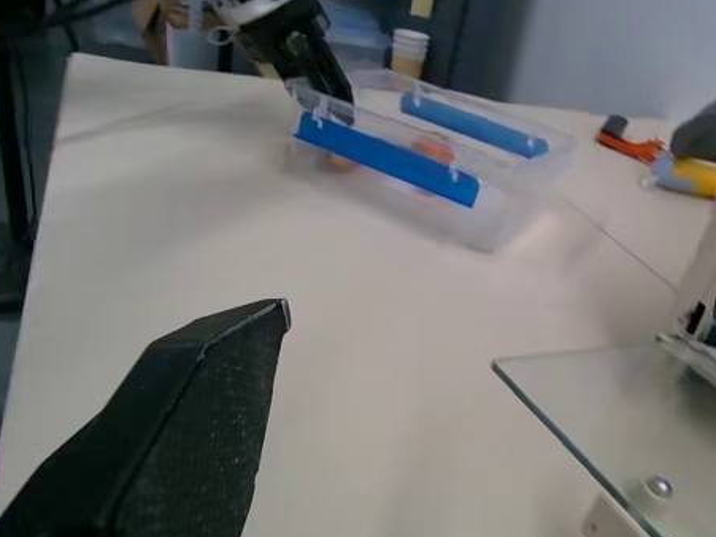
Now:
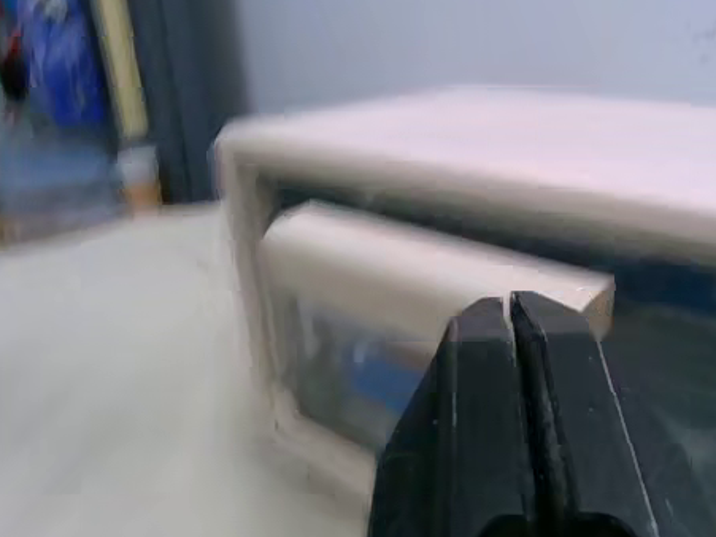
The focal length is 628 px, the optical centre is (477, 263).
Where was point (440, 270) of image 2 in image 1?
out of view
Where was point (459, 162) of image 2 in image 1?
out of view
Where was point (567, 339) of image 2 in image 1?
on the gripper
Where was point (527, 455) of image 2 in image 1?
on the gripper
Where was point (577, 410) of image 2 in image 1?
on the gripper
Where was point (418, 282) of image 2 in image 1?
out of view
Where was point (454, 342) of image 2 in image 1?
on the gripper
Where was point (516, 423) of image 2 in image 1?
on the gripper
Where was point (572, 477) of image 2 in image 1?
on the gripper
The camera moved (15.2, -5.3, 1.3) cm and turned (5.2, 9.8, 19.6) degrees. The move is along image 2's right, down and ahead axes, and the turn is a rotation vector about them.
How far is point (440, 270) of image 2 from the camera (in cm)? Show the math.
In image 1: out of view, so can't triangulate
Depth by eye ≈ 20.0 cm
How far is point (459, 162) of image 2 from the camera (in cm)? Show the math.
In image 1: out of view, so can't triangulate
Depth by eye ≈ 23.6 cm
